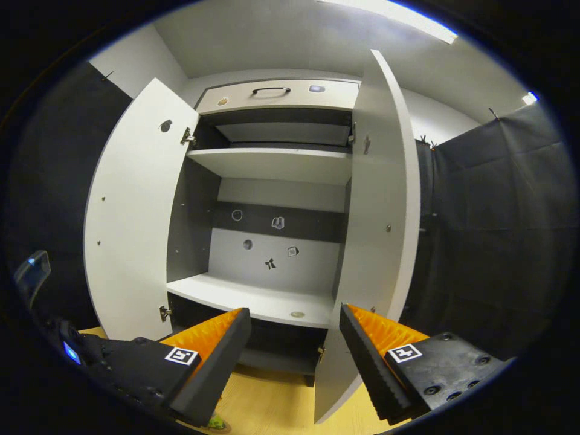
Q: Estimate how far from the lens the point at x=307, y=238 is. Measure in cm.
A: Approximately 68.7 cm.
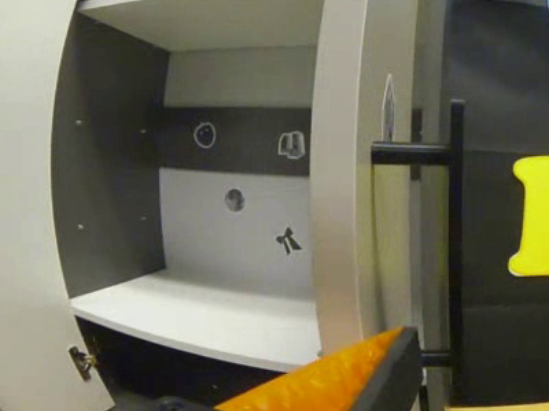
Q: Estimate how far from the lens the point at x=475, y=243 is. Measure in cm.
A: Approximately 89.0 cm.
